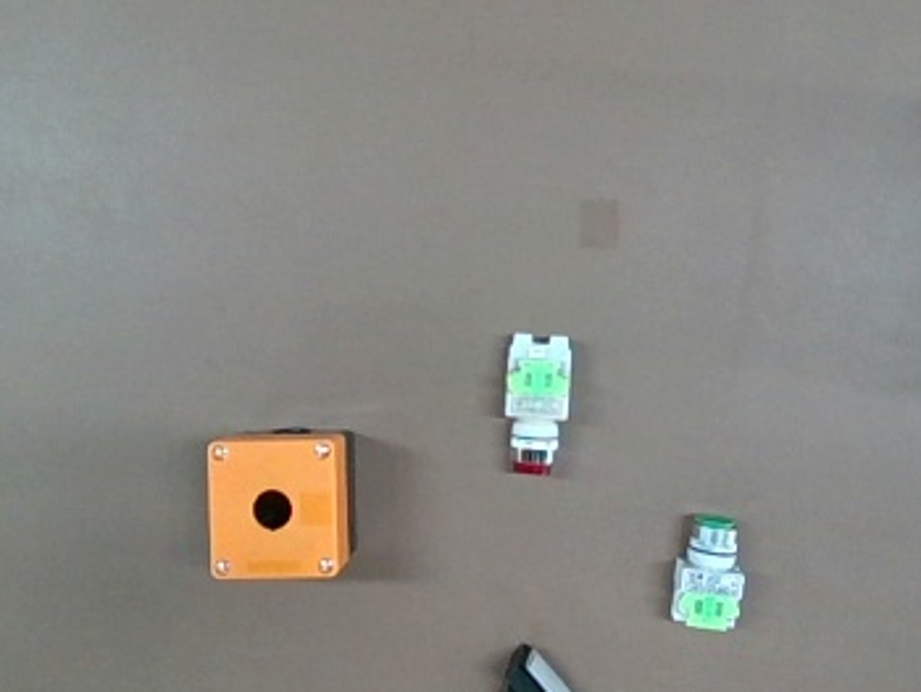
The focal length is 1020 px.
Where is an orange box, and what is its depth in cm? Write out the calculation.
Pixel: (280, 488)
Edges: (279, 433), (282, 577)
Size in the image = √((282 - 279)² + (577 - 433)²) = 144 px
Physical size ≈ 8.0 cm
Depth = focal length × physical size / size in the image = 1020 × 8.0 / 144 = 56.7 cm
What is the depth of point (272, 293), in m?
0.623
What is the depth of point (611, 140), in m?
0.620
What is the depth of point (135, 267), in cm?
62.2
